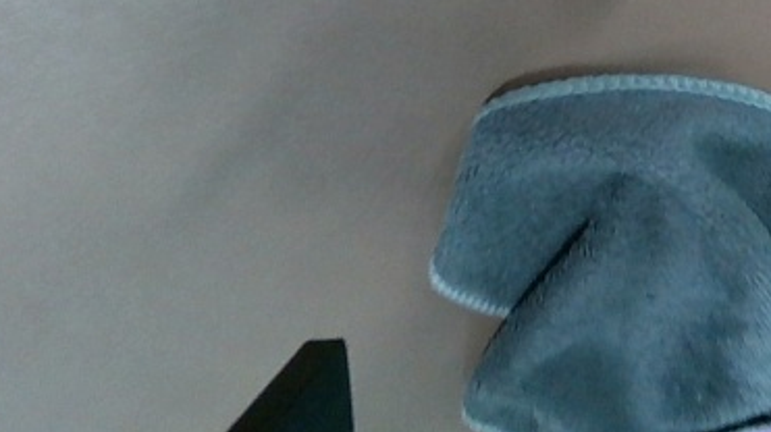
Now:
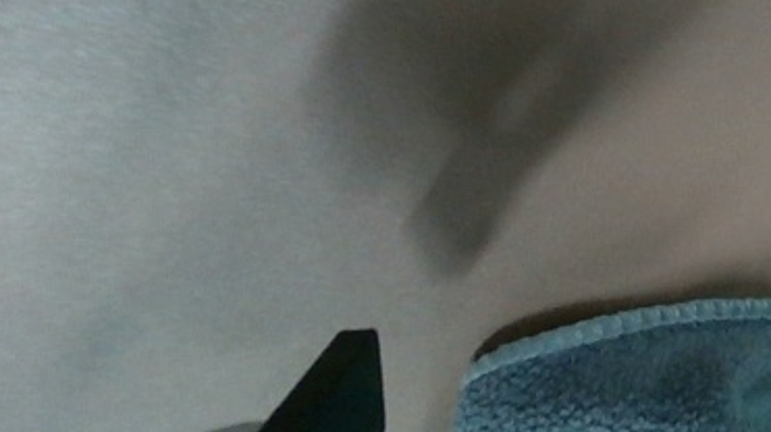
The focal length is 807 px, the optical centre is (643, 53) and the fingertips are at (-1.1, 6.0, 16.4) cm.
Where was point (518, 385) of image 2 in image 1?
[519, 118]
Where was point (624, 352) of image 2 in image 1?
[604, 101]
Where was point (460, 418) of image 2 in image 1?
[471, 144]
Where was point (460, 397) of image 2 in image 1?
[472, 130]
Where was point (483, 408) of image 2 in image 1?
[490, 134]
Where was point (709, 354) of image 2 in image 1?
[671, 108]
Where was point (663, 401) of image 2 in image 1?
[633, 133]
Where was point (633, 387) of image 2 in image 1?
[610, 122]
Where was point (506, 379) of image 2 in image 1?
[510, 113]
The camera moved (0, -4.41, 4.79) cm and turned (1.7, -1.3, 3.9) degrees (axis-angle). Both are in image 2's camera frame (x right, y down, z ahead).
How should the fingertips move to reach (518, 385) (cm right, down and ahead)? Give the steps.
Same point in image 1: (519, 118)
Lens distortion: small
Corrected for the turn = (519, 118) rotated by (-1.7, 1.3, -3.9) degrees = (543, 150)
Disparity in y = 150 - 385 = -235 px
Pixels from centre = 150 - 53 = 97 px
Depth = (focal length * move down - pixels from centre * move ahead) / disparity = (807 * (-4.41) - 97 * 4.79) / (-235) = (-3558.87 - 464.63) / (-235) = -4023.5 / (-235) = 17.1 cm
Right of the camera = (x - centre x) * depth / focal length = (518 - 643) * 17.1 / 807 = -2.6 cm
Down from the camera = (y - centre y) * depth / focal length = (385 - 53) * 17.1 / 807 = 7.0 cm
From the fingertips = (right, down, depth) - fingertips = (-2.6, 7.0, 17.1) - (-1.1, 6.0, 16.4) = (-1.5, 1.0, 0.7) cm
Between the fingers? maybe
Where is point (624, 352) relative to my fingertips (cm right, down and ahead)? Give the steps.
Same point in image 1: (604, 101)
Lens distortion: small
Corrected for the turn = (604, 101) rotated by (-1.7, 1.3, -3.9) degrees = (626, 127)
Disparity in y = 127 - 352 = -225 px
Pixels from centre = 127 - 53 = 74 px
Depth = (focal length * move down - pixels from centre * move ahead) / disparity = (807 * (-4.41) - 74 * 4.79) / (-225) = (-3558.87 - 354.46) / (-225) = -3913.33 / (-225) = 17.4 cm
Right of the camera = (x - centre x) * depth / focal length = (624 - 643) * 17.4 / 807 = -0.4 cm
Down from the camera = (y - centre y) * depth / focal length = (352 - 53) * 17.4 / 807 = 6.4 cm
From the fingertips = (right, down, depth) - fingertips = (-0.4, 6.4, 17.4) - (-1.1, 6.0, 16.4) = (0.7, 0.4, 1.0) cm
Between the fingers? maybe
